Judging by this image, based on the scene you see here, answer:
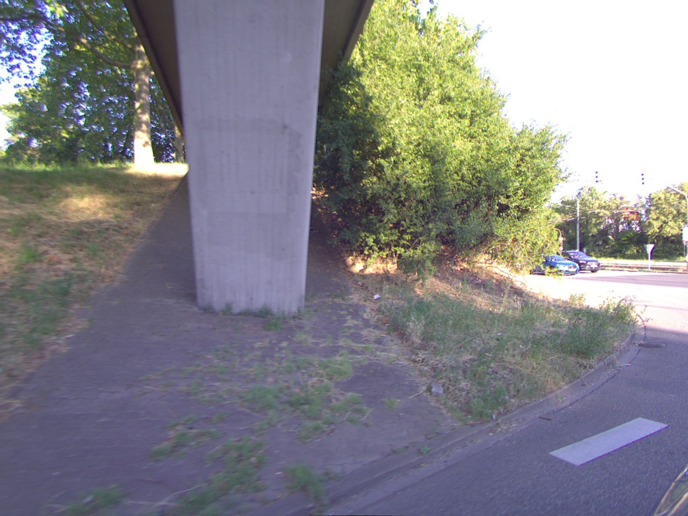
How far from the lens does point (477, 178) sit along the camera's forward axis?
9017 mm

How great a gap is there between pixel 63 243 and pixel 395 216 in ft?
17.7

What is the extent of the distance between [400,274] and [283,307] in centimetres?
353

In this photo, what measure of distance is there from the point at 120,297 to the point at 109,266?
1.09 metres

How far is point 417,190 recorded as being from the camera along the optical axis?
7844 millimetres

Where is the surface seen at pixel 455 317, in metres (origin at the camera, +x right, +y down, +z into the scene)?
(1.72, 0.88, 6.53)

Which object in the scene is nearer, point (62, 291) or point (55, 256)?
point (62, 291)

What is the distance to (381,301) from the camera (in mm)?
7006

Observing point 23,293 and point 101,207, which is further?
point 101,207

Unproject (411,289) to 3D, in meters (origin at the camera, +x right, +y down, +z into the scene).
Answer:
(1.28, 0.58, 8.03)

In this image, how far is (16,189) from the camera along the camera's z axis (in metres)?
8.24

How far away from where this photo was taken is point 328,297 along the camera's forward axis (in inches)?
275

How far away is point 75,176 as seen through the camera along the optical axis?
10321 mm

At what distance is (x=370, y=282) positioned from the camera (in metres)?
7.94

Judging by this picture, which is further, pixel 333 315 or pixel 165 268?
pixel 165 268

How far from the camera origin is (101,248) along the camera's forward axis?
6725mm

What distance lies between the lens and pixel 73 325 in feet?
15.5

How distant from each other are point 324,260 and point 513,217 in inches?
182

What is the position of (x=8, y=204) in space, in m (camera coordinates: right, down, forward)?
(-5.50, -0.85, 7.19)

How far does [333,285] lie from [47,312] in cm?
426

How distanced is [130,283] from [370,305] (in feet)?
11.6

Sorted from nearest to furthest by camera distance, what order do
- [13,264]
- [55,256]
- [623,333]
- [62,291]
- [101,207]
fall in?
1. [62,291]
2. [13,264]
3. [55,256]
4. [623,333]
5. [101,207]

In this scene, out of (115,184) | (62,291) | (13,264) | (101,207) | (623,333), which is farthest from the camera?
(115,184)
